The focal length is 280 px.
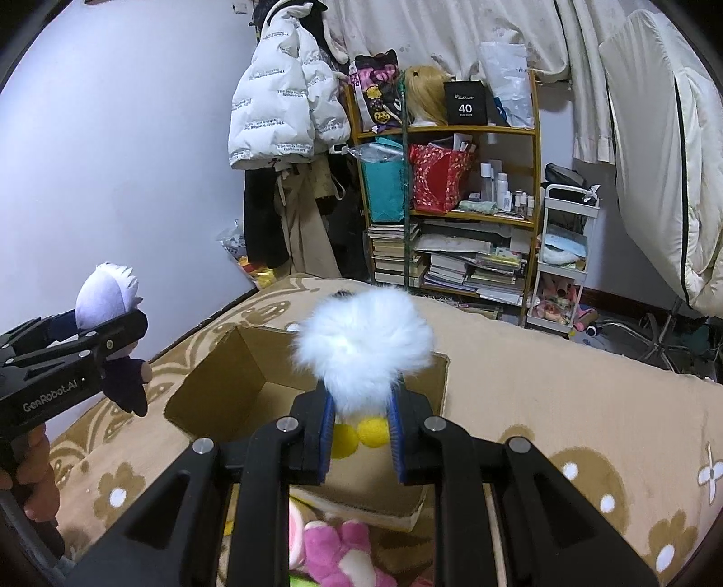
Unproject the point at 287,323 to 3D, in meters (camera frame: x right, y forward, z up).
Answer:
(-0.137, 0.511, -0.044)

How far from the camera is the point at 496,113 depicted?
723mm

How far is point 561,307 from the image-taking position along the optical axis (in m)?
0.893

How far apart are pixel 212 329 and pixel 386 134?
0.878m

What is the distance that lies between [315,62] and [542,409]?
1.212 m

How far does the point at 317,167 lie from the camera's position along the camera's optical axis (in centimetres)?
107.4

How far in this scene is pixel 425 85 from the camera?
0.757 metres

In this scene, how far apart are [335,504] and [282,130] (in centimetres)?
93.4

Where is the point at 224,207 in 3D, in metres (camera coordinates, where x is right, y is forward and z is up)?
(-0.651, 1.177, 0.446)

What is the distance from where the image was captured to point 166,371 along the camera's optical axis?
0.432 metres

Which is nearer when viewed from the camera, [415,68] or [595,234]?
[415,68]

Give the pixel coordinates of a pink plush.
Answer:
(339, 551)

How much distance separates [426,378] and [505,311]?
95.6 centimetres

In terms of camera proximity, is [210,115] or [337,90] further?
[210,115]

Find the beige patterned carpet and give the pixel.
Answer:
(565,407)

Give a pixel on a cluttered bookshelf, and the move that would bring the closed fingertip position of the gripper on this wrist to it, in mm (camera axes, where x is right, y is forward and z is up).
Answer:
(452, 203), offset (342, 827, 394)

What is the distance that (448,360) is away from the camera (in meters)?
0.226

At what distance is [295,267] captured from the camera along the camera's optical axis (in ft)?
4.123

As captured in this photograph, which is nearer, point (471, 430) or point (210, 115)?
point (471, 430)

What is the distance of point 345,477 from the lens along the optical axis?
0.246 meters

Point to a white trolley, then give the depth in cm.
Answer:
(560, 204), 68.0 cm
